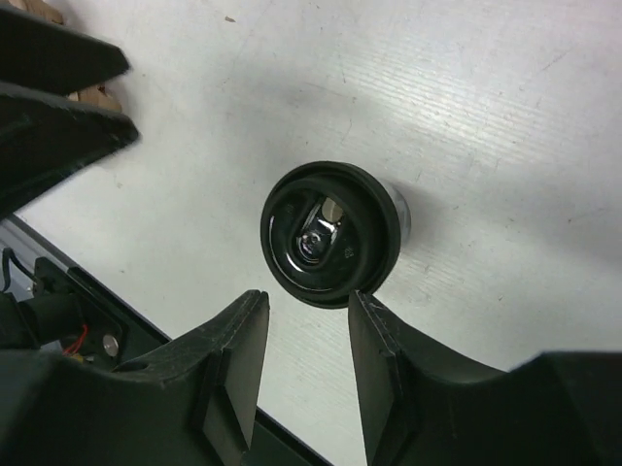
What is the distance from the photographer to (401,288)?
12.10 inches

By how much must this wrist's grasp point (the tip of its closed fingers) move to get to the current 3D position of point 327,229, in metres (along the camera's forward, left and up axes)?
(0.065, -0.013, 0.020)

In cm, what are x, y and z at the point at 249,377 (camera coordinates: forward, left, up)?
(10.7, 1.7, -4.1)

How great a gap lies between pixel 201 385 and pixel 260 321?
7.0cm

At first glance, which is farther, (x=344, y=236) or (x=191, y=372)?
(x=344, y=236)

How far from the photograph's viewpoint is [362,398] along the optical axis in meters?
0.115

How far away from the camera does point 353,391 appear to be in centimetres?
34.3

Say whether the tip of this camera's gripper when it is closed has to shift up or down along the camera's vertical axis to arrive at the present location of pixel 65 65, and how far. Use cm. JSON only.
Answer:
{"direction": "up", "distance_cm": 10.6}

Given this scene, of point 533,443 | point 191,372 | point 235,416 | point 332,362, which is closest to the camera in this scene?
point 533,443

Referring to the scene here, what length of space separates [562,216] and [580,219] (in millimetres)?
10

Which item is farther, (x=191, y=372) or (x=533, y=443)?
(x=191, y=372)

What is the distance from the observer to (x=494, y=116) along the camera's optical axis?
0.848ft

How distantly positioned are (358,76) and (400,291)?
174mm

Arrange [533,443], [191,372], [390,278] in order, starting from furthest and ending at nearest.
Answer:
1. [390,278]
2. [191,372]
3. [533,443]

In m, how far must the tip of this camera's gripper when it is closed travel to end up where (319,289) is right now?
0.075

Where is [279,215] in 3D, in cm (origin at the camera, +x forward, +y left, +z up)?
(22.7, 1.7, 1.0)

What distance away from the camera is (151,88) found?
40.6 cm

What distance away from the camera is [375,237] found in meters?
0.203

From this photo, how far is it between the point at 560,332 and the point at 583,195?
94mm

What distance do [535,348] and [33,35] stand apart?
13.90 inches

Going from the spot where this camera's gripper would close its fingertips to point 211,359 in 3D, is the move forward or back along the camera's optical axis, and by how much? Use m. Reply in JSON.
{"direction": "back", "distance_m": 0.073}

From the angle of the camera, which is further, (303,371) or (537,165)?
(303,371)

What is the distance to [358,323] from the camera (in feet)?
0.415

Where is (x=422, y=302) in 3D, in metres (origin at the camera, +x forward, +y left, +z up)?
(0.301, -0.089, -0.056)

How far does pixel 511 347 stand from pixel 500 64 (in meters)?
0.197

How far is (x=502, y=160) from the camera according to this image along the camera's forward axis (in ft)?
0.853

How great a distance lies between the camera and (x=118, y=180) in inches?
17.88
